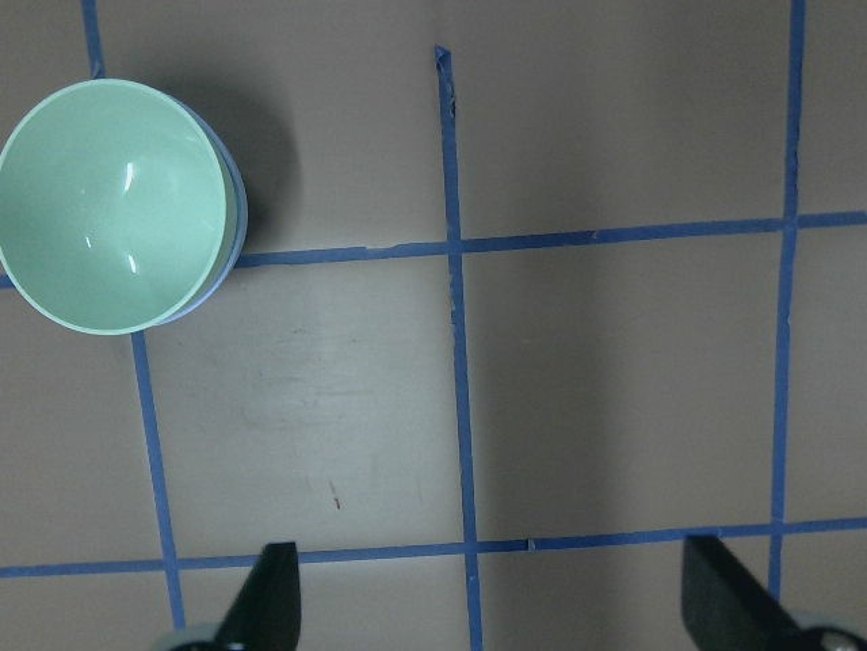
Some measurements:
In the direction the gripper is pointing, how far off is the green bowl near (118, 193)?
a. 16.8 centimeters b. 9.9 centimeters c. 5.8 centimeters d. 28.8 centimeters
d.

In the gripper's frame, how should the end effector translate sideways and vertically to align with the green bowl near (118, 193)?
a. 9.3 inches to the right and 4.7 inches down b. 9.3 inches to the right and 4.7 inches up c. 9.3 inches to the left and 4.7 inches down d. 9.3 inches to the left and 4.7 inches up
d.

